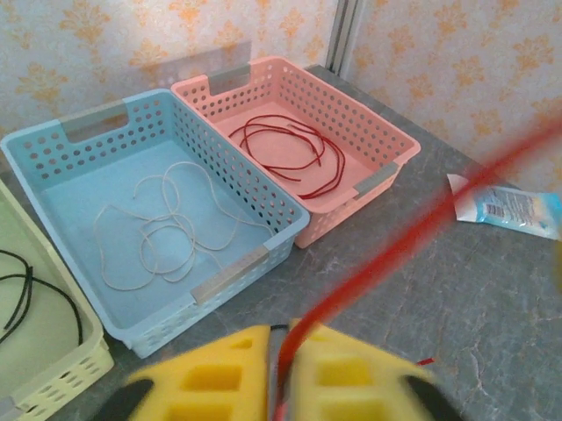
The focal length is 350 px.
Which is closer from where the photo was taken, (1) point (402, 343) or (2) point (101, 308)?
(2) point (101, 308)

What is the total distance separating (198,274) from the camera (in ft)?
1.26

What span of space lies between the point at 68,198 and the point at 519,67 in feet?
2.23

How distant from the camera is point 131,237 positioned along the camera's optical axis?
15.98 inches

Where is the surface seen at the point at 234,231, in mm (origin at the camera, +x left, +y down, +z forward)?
(52, 26, 427)

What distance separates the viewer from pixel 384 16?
658 millimetres

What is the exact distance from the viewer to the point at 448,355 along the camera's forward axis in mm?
358

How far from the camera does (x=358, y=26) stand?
2.311 ft

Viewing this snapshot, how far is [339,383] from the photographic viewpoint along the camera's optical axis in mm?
72

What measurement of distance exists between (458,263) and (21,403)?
0.46 metres

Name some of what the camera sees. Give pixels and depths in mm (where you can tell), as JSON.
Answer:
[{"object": "red cable", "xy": [421, 230]}, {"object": "whitish cable", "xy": [168, 217]}, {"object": "blue basket", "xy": [230, 274], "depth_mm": 298}, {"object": "red coil", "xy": [290, 149], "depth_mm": 543}, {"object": "blue packet", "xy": [514, 210], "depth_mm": 495}, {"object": "pink basket", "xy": [378, 174], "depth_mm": 404}]

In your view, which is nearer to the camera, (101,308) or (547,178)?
(101,308)

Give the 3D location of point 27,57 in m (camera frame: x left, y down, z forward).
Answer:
(0.293, -0.181, 0.402)

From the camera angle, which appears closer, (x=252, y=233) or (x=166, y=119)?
(x=252, y=233)

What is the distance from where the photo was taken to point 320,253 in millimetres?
424

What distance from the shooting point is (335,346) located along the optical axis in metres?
0.07

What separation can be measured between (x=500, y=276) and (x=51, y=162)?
1.894 ft

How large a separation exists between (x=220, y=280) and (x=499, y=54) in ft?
1.86
